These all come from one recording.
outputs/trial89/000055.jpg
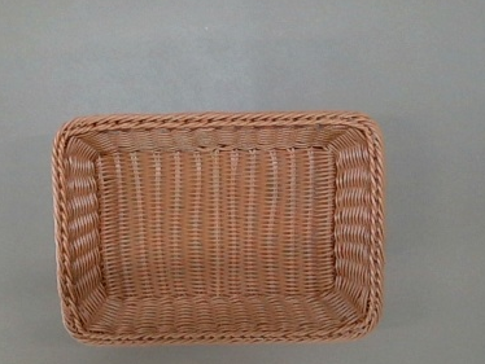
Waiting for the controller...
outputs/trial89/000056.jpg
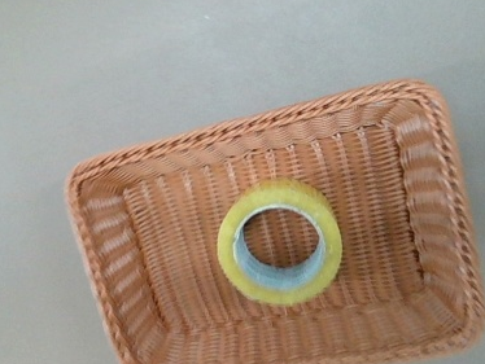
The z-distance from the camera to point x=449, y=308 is 46.9 centimeters.
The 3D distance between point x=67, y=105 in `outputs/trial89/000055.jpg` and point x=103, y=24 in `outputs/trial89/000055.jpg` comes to 10.1 centimeters.
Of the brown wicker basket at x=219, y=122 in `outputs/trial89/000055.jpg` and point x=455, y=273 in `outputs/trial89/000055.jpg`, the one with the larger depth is point x=455, y=273 in `outputs/trial89/000055.jpg`.
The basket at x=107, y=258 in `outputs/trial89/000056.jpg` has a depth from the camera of 48.9 centimeters.
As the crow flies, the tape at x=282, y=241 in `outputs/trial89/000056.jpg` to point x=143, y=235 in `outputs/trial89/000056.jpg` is 14.6 centimeters.
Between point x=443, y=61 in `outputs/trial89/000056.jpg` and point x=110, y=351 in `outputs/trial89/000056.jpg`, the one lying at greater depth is point x=110, y=351 in `outputs/trial89/000056.jpg`.
